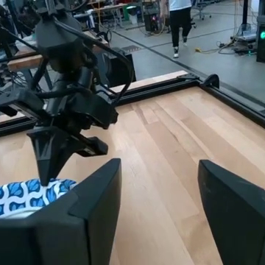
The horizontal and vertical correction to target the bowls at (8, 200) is 8.4 inches left and 6.8 inches down.
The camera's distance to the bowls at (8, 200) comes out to 14.3 inches.
